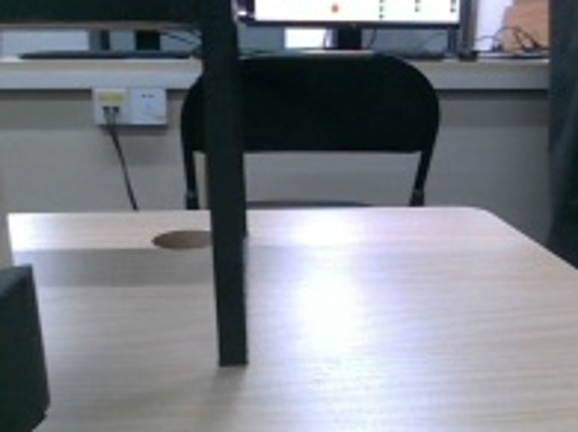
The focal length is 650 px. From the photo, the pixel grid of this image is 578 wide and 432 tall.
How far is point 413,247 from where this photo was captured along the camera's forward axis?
472mm

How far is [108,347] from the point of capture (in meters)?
0.32

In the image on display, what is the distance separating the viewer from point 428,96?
3.506 feet

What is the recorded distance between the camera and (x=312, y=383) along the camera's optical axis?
0.28 metres

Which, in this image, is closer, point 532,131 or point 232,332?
point 232,332

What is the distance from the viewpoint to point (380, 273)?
41.8 cm

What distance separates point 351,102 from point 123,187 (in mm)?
717

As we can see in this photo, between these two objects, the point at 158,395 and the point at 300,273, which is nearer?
the point at 158,395

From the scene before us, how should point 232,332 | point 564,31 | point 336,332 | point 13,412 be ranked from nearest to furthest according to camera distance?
point 13,412
point 232,332
point 336,332
point 564,31

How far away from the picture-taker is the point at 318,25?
5.834ft

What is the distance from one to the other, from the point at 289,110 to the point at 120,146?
2.063 ft

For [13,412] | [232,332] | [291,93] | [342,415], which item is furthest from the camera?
[291,93]

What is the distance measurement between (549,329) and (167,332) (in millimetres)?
201

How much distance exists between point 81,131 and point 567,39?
42.70 inches

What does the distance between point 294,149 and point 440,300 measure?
741 millimetres

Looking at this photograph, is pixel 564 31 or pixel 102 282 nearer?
pixel 102 282

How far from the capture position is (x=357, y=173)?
1.52 metres

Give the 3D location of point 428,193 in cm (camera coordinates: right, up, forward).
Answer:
(34.6, 5.3, 160.5)

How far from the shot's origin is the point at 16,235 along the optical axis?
500 millimetres

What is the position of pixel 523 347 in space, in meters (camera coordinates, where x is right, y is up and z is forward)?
(0.117, -0.066, 0.318)

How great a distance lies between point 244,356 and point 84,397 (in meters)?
0.07

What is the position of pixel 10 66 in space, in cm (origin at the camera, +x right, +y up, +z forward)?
(-63.7, 34.1, 149.5)

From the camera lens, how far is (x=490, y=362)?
0.991 feet
